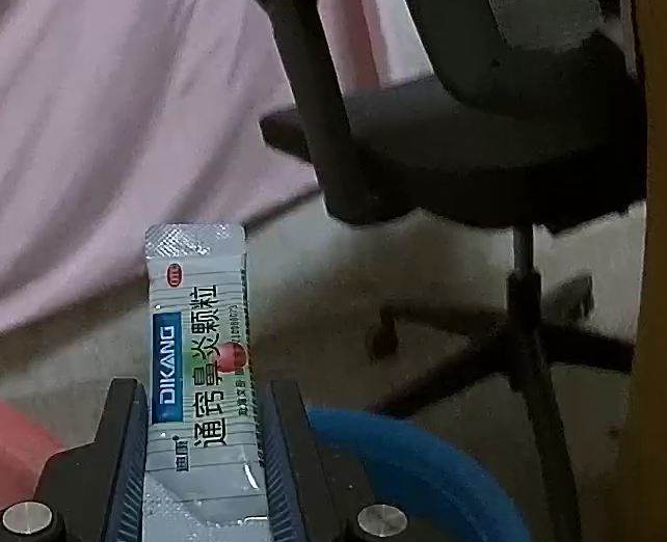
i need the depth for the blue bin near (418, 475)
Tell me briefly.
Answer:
Looks like 29.5 centimeters.
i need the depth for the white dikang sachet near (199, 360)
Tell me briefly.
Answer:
Looks like 12.4 centimeters.
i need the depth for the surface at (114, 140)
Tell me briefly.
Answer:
Looks like 98.4 centimeters.
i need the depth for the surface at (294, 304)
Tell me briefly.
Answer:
Looks like 124.0 centimeters.
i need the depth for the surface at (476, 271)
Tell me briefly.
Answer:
Looks like 132.0 centimeters.
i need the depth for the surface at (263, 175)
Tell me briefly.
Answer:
Looks like 110.4 centimeters.
